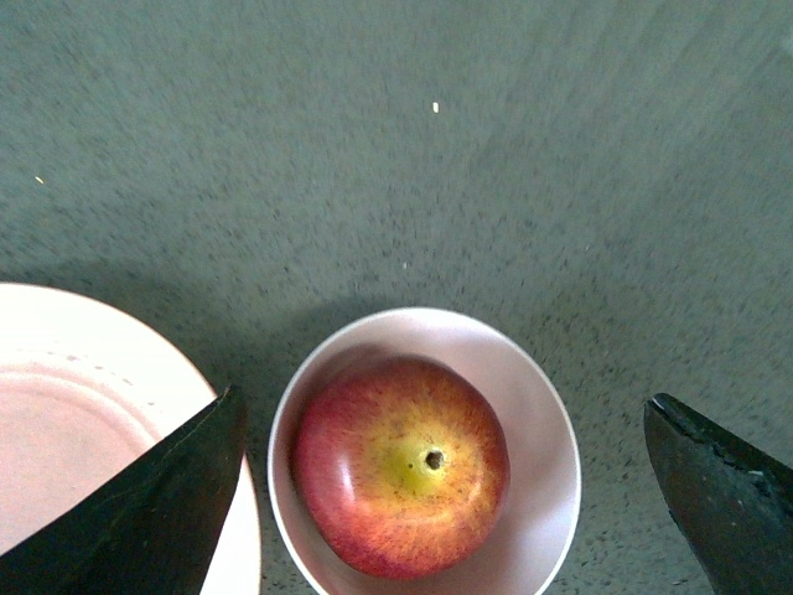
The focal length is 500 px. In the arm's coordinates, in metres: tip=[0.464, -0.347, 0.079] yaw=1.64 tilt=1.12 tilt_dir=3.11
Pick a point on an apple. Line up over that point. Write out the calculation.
Apple: at (400, 461)
Spot straight below the gripper: (379, 481)
Offset right in the picture ~ 0.006 m
Offset up in the picture ~ 0.006 m
Picture right, in the arm's axes = (cos(yaw), sin(yaw)) = (cos(1.64), sin(1.64)) = (-0.069, 0.998)
Picture up, in the arm's axes = (-sin(yaw), cos(yaw)) = (-0.998, -0.069)
Move = offset right * picture right + offset up * picture up = 0.006 * (-0.069, 0.998) + 0.006 * (-0.998, -0.069) = (-0.006, 0.006) m
Target = tip + move = (0.464, -0.347) + (-0.006, 0.006) = (0.458, -0.341) m
Length of the move = sqrt((-0.006)**2 + 0.006**2) = 0.008 m
Lined up before moving (within 0.02 m)? 0.008 < 0.02, so yes
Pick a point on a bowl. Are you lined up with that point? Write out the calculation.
Bowl: at (518, 558)
Spot straight below the gripper: (379, 481)
Offset right in the picture ~ 0.060 m
Offset up in the picture ~ -0.015 m
Picture right, in the arm's axes = (cos(yaw), sin(yaw)) = (cos(1.64), sin(1.64)) = (-0.069, 0.998)
Picture up, in the arm's axes = (-sin(yaw), cos(yaw)) = (-0.998, -0.069)
Move = offset right * picture right + offset up * picture up = 0.060 * (-0.069, 0.998) + (-0.015) * (-0.998, -0.069) = (0.011, 0.061) m
Target = tip + move = (0.464, -0.347) + (0.011, 0.061) = (0.475, -0.286) m
Length of the move = sqrt(0.011**2 + 0.061**2) = 0.062 m
Lined up (within 0.02 m)? 0.062 >= 0.02, so no
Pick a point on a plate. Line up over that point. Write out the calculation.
Plate: at (94, 387)
Spot straight below the gripper: (379, 481)
Offset right in the picture ~ -0.112 m
Offset up in the picture ~ 0.047 m
Picture right, in the arm's axes = (cos(yaw), sin(yaw)) = (cos(1.64), sin(1.64)) = (-0.069, 0.998)
Picture up, in the arm's axes = (-sin(yaw), cos(yaw)) = (-0.998, -0.069)
Move = offset right * picture right + offset up * picture up = -0.112 * (-0.069, 0.998) + 0.047 * (-0.998, -0.069) = (-0.039, -0.115) m
Target = tip + move = (0.464, -0.347) + (-0.039, -0.115) = (0.425, -0.462) m
Length of the move = sqrt((-0.039)**2 + (-0.115)**2) = 0.121 m
Lined up before moving (within 0.02 m)? 0.121 >= 0.02, so no
